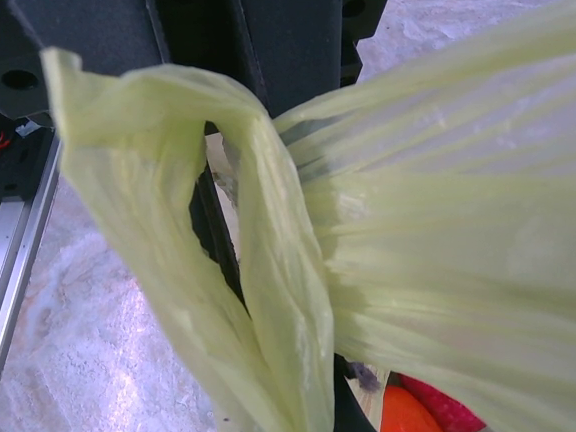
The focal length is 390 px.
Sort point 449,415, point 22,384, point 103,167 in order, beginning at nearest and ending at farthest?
point 103,167
point 449,415
point 22,384

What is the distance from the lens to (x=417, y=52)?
1.453ft

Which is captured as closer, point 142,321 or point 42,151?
point 142,321

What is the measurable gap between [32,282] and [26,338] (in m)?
0.046

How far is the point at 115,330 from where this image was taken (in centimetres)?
30.5

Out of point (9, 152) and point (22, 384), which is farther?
point (9, 152)

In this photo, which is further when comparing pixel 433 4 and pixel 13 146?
pixel 433 4

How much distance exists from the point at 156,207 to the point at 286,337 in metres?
0.032

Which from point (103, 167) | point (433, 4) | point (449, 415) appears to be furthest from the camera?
point (433, 4)

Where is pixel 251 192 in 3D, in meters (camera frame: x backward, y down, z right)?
(-0.071, -0.004, -0.007)

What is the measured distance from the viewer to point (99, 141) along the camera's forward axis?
0.202 feet

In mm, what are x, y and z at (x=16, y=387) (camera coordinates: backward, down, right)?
(-288, 125, -198)

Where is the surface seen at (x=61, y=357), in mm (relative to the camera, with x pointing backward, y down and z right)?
(-297, 107, -170)

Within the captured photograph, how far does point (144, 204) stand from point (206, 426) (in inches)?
10.09

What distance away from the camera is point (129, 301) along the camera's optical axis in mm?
315

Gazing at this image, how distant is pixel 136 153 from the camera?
0.064 m

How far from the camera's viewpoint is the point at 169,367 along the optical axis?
0.290 metres

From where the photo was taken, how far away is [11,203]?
36.4 centimetres

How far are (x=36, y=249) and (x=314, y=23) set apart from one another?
0.366 m

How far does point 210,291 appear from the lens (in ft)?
0.224

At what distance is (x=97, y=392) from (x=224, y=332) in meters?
0.274

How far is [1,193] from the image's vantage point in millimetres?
359

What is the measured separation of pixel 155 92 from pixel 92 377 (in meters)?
0.294
